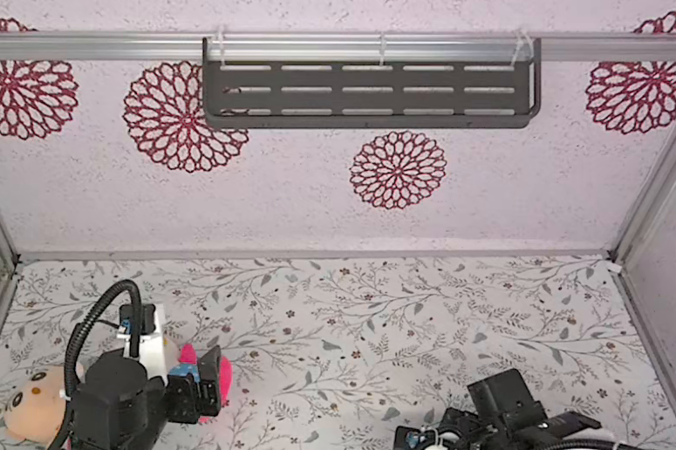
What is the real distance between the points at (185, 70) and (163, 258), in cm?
36.8
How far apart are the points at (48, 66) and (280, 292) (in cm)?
52.5
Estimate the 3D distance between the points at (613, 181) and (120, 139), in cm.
86.9
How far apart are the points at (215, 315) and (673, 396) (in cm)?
78.9
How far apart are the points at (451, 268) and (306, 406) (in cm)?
41.6
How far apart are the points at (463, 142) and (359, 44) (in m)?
0.277
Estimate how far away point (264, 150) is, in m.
1.109
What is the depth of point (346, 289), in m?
1.189
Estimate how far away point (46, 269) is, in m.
1.216
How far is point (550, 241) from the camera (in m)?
1.276
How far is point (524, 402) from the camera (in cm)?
72.9
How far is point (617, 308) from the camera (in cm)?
116.5
